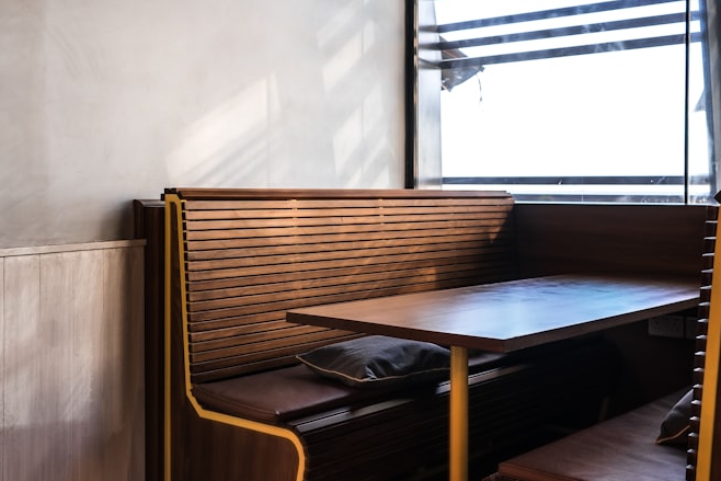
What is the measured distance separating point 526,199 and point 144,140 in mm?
1984

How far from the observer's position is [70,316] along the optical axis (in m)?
2.60

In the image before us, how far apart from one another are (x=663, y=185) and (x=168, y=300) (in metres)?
2.22

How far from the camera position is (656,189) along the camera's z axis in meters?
3.56

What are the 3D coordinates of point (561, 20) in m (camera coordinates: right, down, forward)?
(0.99, -1.09, 3.84)

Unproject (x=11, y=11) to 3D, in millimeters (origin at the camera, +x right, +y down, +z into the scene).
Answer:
(-1053, -695, 2464)

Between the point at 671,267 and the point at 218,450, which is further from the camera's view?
the point at 671,267

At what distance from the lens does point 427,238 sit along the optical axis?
3.47 m

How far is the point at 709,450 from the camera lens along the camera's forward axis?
1.50m

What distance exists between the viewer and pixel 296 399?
2421 mm

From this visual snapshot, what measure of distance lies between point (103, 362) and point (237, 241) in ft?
1.93

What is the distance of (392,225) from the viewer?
3.29 m

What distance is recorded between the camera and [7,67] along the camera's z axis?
246 centimetres

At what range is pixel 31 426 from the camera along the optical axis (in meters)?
2.53

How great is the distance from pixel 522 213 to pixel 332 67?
1.18 meters

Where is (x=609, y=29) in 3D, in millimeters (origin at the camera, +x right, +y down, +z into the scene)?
(1188, -1009, 3683)

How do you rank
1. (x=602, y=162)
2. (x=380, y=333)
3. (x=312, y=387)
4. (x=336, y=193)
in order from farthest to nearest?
(x=602, y=162) → (x=336, y=193) → (x=312, y=387) → (x=380, y=333)

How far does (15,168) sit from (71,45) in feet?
1.46

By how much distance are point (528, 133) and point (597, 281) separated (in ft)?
3.53

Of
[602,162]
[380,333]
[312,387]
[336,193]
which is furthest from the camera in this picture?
[602,162]

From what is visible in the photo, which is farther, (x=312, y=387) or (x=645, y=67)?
(x=645, y=67)

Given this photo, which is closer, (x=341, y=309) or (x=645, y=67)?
(x=341, y=309)

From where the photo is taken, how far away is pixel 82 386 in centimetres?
266
